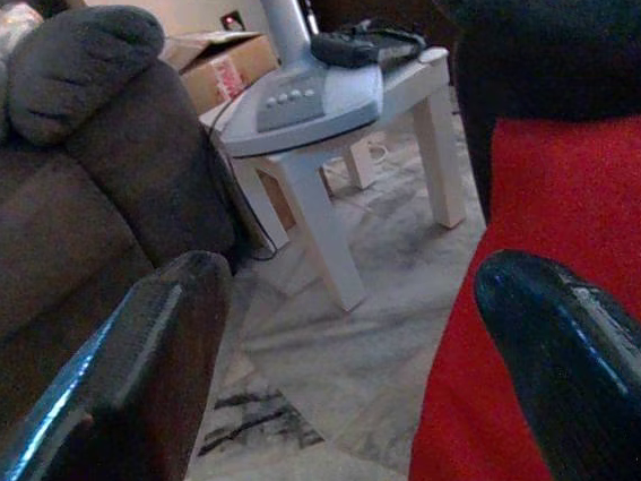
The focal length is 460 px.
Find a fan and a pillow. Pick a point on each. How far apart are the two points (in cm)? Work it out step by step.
Fan: pixel (309, 101), depth: about 60.1 cm
Pillow: pixel (83, 56), depth: about 65.5 cm
Gap across the image: about 34.2 cm
Depth gap = 65.5 - 60.1 = 5.4 cm
Distance = sqrt(gap across the image^2 + depth gap^2) = sqrt(34.2^2 + 5.4^2) = 34.6 cm
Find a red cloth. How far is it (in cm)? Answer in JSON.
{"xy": [588, 197], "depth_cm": 28.5}
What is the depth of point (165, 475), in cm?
6.7
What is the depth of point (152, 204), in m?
0.809
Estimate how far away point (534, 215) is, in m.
0.320
